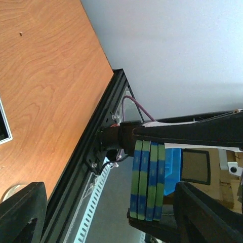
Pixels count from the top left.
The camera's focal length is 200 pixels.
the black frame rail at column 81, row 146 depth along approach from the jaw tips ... 0.34 meters
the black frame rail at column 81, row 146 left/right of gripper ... Left
